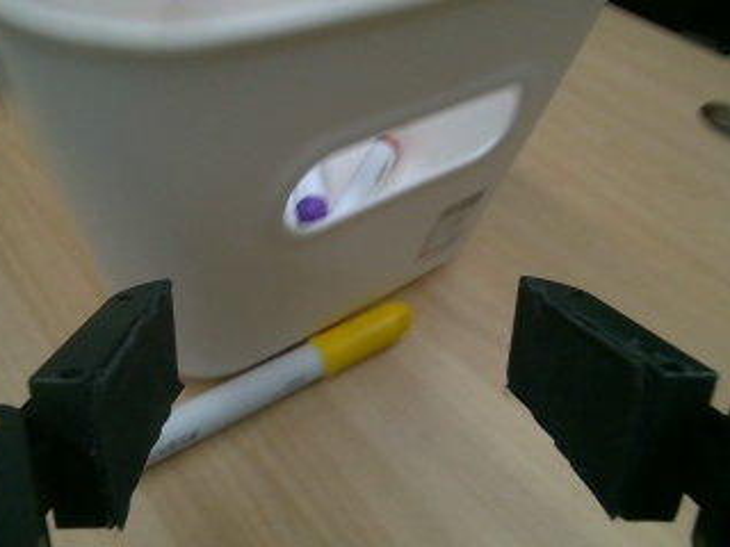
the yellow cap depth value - 20cm
